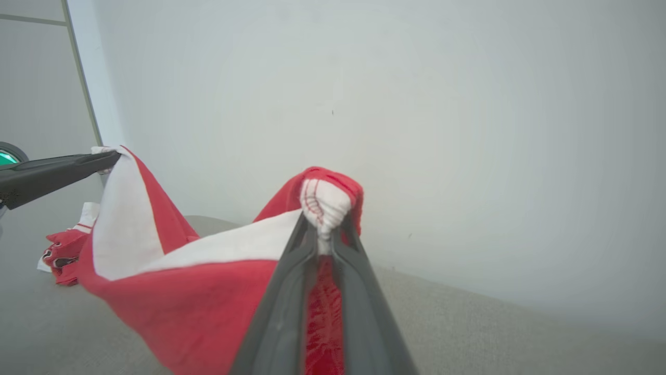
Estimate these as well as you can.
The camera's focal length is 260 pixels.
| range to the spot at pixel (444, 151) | 464 millimeters. |
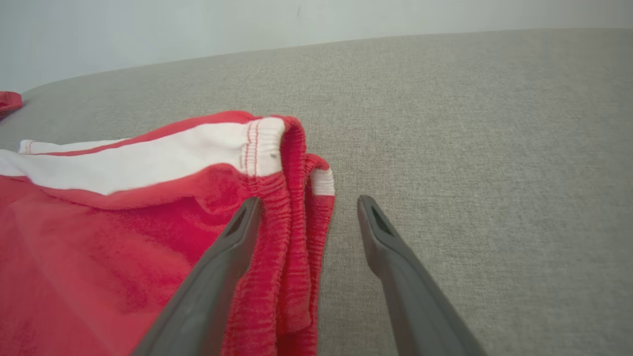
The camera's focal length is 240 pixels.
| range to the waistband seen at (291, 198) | 115 millimeters. |
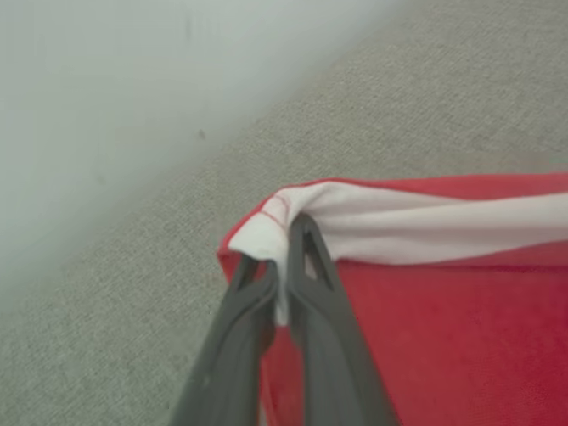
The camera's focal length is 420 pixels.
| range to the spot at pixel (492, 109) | 188 millimeters. |
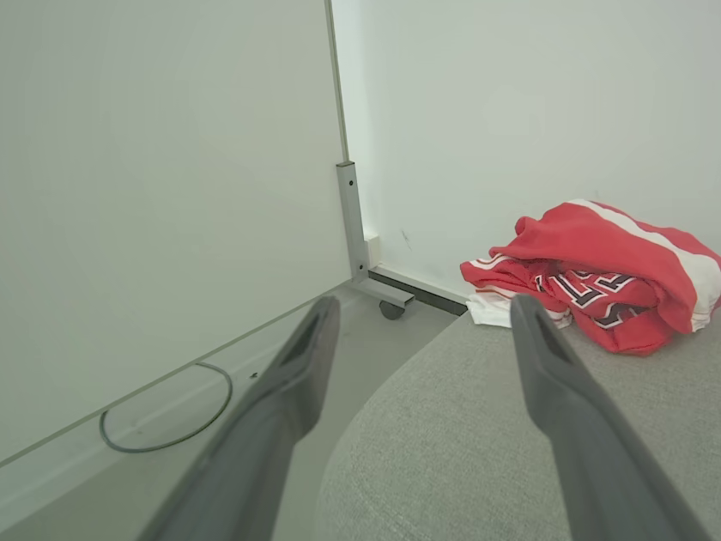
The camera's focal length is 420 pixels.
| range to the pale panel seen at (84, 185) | 697 millimeters. |
